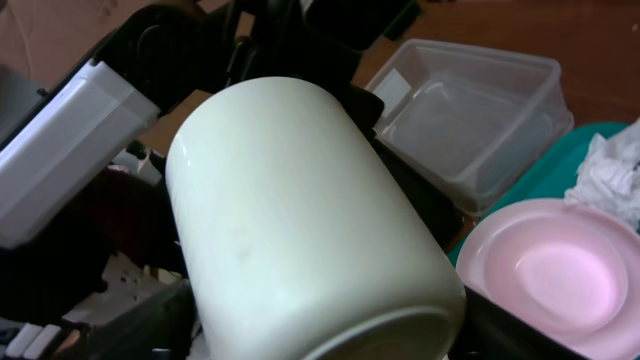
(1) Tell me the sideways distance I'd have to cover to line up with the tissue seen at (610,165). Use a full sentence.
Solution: To line the gripper up with the tissue seen at (610,165), it needs to move 0.314 m right.
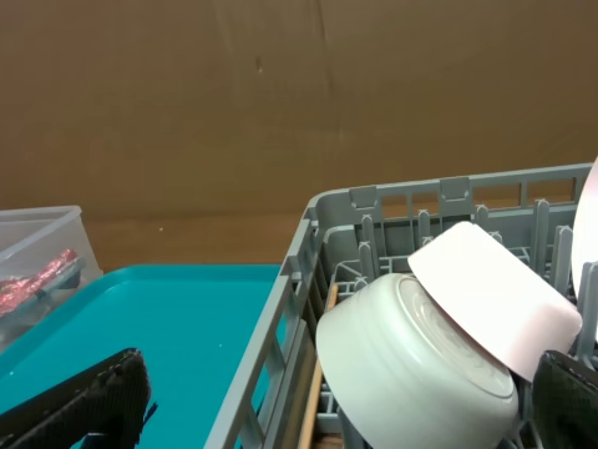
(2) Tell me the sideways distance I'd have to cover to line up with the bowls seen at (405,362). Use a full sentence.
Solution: To line the gripper up with the bowls seen at (405,362), it needs to move 0.030 m right.
